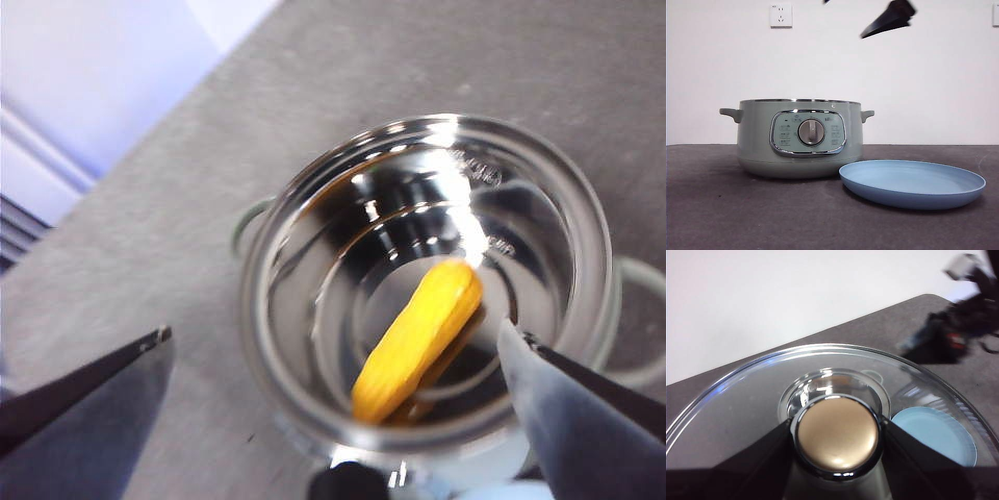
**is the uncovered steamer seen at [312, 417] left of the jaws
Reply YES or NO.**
YES.

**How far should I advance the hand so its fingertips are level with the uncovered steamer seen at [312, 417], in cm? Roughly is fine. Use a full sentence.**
Along the gripper's pointing direction, the uncovered steamer seen at [312, 417] lies ahead of the fingertips by 11 centimeters.

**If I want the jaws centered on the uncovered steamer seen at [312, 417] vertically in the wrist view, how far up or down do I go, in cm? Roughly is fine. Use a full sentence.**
On the wrist cam picture, the uncovered steamer seen at [312, 417] is away from where the fingers aim, vertically, by 12 centimeters down.

